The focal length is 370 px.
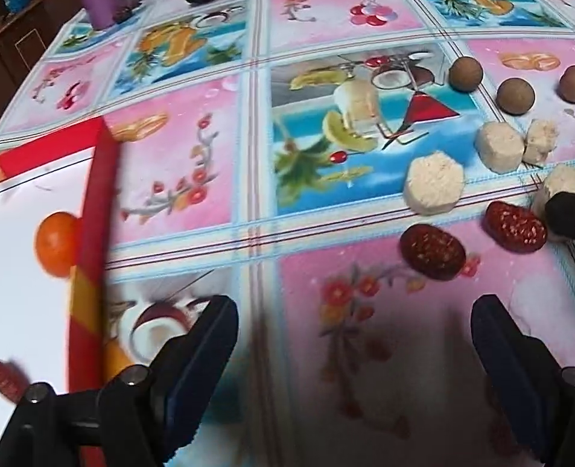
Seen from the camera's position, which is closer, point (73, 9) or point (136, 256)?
point (136, 256)

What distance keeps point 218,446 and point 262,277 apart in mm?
73

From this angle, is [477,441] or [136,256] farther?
[136,256]

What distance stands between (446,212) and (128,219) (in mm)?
165

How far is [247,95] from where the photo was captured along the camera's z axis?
0.228 m

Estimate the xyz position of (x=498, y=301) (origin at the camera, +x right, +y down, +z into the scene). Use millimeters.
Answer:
(62, 21, 96)

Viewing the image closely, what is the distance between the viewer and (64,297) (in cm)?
16.9

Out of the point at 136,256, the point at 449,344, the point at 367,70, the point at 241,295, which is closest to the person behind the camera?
the point at 449,344

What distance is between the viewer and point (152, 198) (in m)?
0.198

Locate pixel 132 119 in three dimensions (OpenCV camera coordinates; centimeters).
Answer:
(-11.5, -7.9, 24.4)

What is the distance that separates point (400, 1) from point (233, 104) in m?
0.181

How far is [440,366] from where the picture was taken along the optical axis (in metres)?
0.122

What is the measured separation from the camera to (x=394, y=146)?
7.13 inches

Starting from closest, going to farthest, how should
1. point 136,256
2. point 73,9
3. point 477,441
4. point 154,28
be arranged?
point 477,441 → point 136,256 → point 154,28 → point 73,9

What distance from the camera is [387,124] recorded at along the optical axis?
0.190 metres

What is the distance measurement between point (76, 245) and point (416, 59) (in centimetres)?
22.8

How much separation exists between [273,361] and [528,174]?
5.87 inches

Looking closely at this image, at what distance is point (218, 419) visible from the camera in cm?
13.0

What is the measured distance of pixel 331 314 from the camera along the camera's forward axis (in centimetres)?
14.3

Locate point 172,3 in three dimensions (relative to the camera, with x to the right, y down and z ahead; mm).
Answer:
(-149, -264, 364)

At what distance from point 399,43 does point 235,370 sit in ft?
0.756

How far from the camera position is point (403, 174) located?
171mm

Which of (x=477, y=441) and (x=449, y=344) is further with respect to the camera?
(x=449, y=344)
